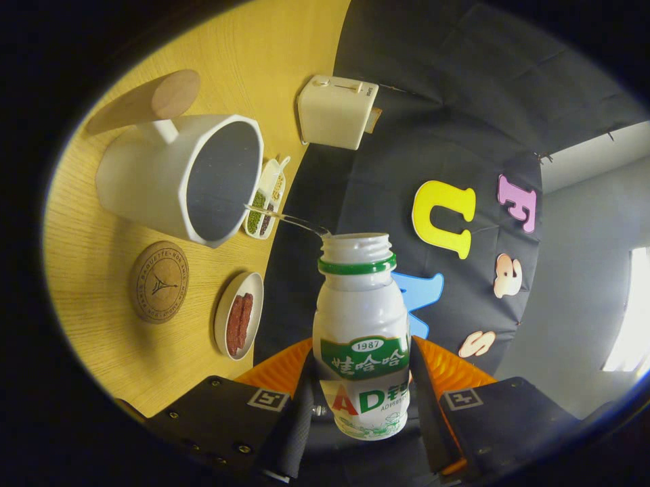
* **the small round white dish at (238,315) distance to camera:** 14.7 in
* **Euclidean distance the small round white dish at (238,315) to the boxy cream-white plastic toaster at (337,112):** 22.6 in
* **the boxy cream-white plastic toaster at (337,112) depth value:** 18.8 in
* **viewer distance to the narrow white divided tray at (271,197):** 20.5 in
